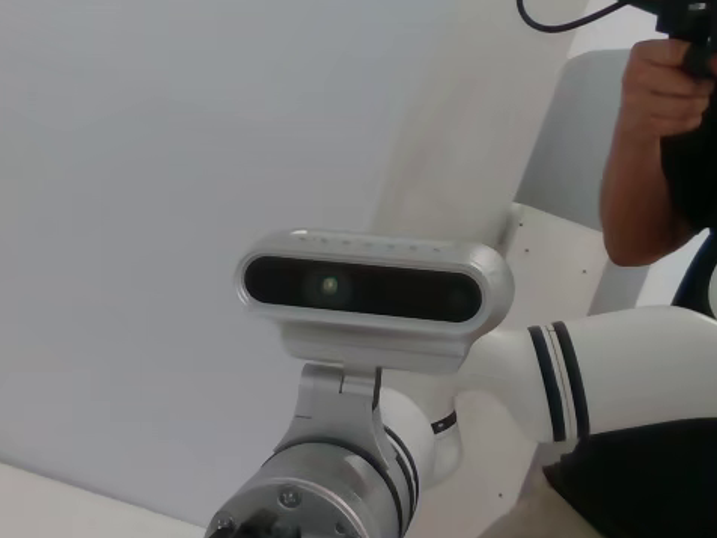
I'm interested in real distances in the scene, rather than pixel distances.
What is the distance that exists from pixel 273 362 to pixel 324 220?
11.3 cm

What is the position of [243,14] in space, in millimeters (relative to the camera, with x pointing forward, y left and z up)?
(657, 83, 183)

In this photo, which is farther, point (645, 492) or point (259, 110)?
point (645, 492)

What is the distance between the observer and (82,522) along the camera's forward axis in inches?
26.06

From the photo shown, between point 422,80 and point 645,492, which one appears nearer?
point 422,80

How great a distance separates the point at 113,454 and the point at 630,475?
433mm

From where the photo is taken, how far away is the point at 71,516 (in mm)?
664

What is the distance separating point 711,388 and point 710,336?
0.03 metres

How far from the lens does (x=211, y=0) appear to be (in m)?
0.66

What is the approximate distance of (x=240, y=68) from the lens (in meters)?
0.66

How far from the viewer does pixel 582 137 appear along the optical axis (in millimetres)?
1997

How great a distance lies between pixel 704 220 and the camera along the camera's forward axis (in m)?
0.82

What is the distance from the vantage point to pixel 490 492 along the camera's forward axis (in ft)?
4.96

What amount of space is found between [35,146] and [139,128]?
0.247ft

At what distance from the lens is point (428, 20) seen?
2.175 ft

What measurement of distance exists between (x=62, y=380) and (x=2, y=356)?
0.155 ft

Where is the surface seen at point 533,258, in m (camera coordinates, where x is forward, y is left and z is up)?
(1.485, -0.283, 0.017)

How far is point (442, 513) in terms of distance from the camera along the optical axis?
59.48 inches

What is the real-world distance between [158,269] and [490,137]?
0.90 meters

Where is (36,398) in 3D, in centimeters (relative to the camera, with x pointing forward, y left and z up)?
(69.0, 24.0, -9.7)
